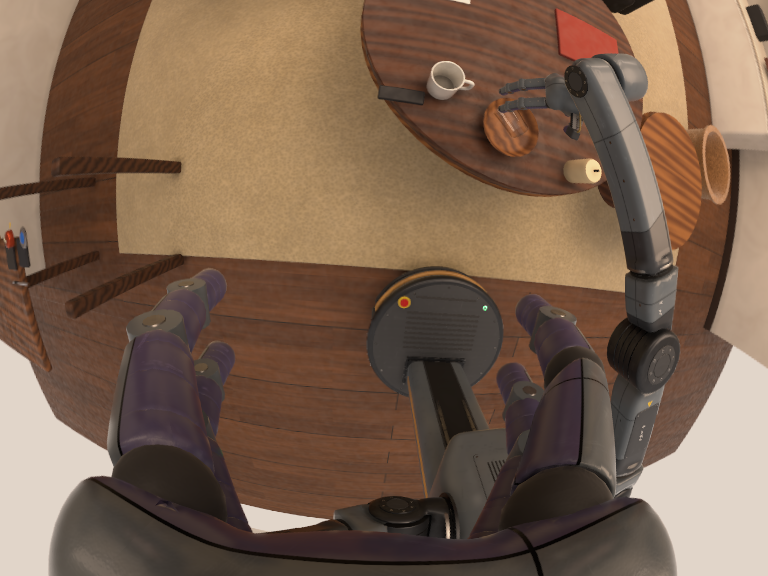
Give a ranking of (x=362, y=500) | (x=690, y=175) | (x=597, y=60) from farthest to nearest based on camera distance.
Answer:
(x=362, y=500), (x=690, y=175), (x=597, y=60)

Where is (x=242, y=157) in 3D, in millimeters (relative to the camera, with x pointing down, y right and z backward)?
(-597, -648, -1134)

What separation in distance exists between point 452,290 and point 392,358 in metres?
0.374

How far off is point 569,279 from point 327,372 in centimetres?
140.8

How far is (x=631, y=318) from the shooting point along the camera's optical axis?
1.111 ft

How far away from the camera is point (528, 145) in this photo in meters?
0.716

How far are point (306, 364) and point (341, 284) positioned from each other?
0.496 metres

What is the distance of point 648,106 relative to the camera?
101.7 cm

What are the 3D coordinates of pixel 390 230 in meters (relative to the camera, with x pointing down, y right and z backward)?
(-0.253, 0.029, -1.264)

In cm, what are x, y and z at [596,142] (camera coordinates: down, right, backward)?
(-20.2, 29.6, -29.4)

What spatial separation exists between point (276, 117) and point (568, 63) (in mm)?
1192

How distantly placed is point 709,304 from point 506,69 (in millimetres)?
2938

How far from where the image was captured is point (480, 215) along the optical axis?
124.9cm

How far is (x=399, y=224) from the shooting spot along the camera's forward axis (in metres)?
1.256

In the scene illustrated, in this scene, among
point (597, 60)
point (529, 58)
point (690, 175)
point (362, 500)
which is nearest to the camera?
point (597, 60)

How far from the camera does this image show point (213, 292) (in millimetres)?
123

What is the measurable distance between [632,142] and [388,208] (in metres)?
1.044

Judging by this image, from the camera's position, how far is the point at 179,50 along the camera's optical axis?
2.964ft

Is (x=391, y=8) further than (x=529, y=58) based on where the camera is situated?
No

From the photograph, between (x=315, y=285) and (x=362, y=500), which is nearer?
(x=315, y=285)

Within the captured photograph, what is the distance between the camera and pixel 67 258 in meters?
1.233

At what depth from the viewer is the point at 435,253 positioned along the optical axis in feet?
4.266

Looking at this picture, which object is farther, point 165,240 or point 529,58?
point 165,240
